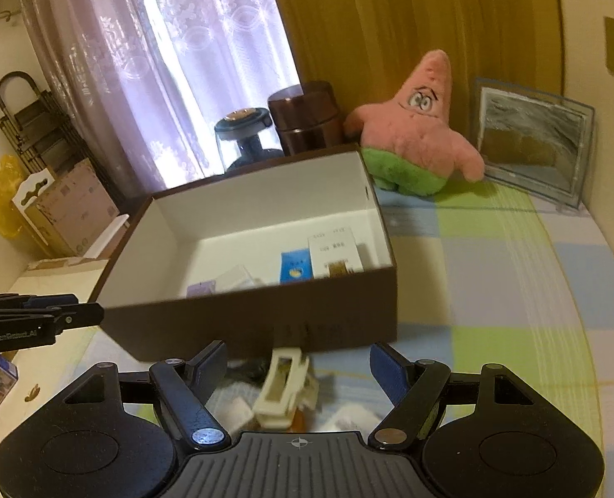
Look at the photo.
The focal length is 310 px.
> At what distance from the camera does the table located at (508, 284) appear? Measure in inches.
12.8 in
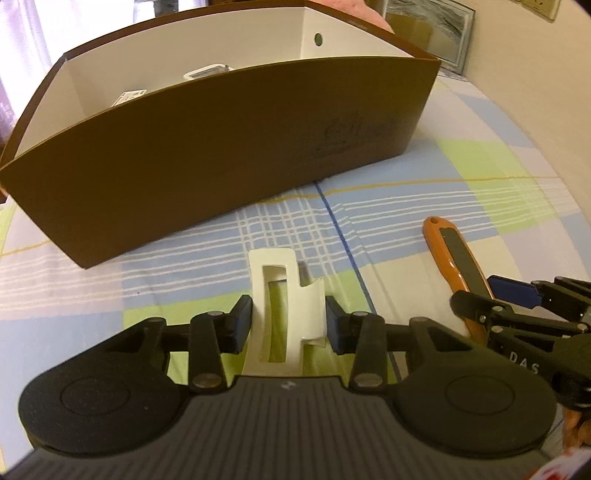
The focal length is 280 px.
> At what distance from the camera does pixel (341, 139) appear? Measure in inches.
8.4 in
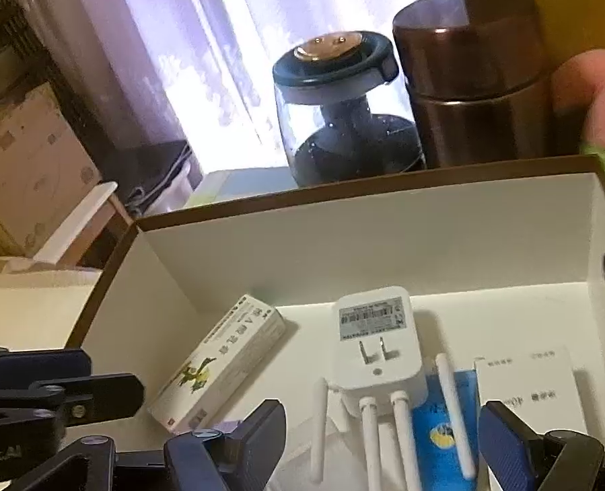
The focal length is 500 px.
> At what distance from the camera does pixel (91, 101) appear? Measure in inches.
76.6 in
